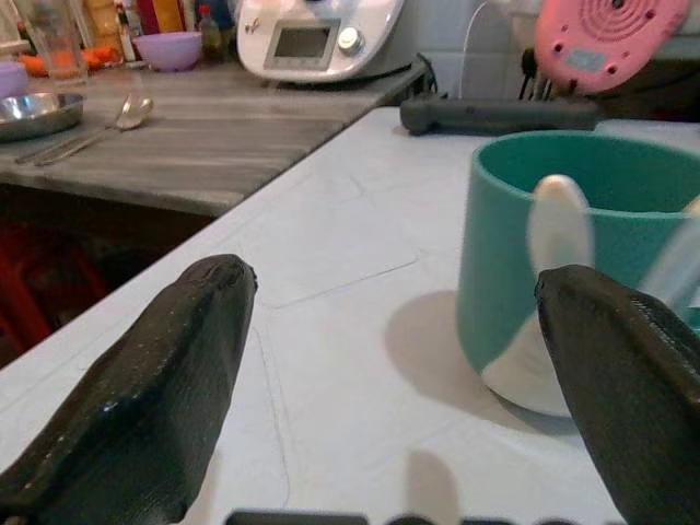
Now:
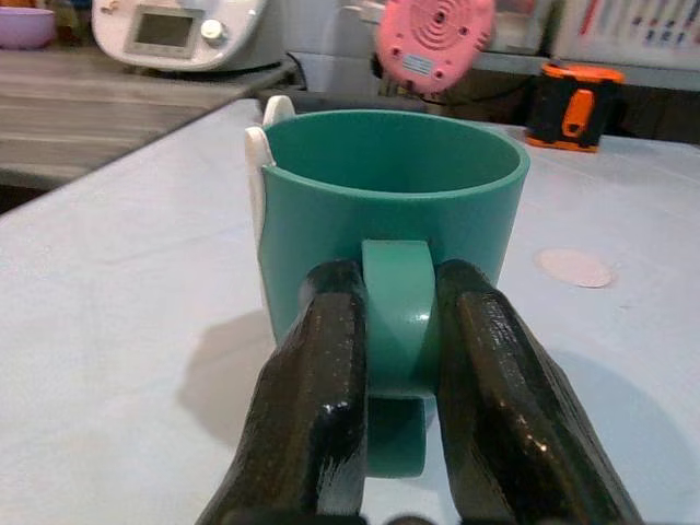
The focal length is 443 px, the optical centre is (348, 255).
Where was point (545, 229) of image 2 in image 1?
out of view
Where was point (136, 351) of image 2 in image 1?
[320, 428]
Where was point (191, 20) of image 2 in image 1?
[328, 30]
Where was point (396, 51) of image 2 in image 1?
[559, 47]
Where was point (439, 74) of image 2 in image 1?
[612, 70]
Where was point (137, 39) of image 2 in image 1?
[276, 54]
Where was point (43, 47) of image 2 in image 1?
[192, 67]
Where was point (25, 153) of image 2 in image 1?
[188, 179]
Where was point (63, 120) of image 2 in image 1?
[216, 142]
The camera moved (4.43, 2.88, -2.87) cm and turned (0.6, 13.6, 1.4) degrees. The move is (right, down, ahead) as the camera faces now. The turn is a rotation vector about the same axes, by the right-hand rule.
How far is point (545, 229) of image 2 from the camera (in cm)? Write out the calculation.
Match in image 1: out of view, so can't triangulate
Estimated depth ≈ 33.1 cm
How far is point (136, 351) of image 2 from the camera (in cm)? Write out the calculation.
Match in image 1: (320, 428)
Lens distortion: small
With the camera's turn undone = (320, 428) rotated by (-0.6, -13.6, -1.4) degrees = (215, 443)
Parallax in y = 443 - 351 = 92 px
Pixels from centre = 443 - 255 = 188 px
Depth = (focal length * move down - pixels from centre * move ahead) / parallax = (443 * 2.88 - 188 * (-2.87)) / 92 = (1275.84 - (-539.56)) / 92 = 1815.4 / 92 = 19.7 cm
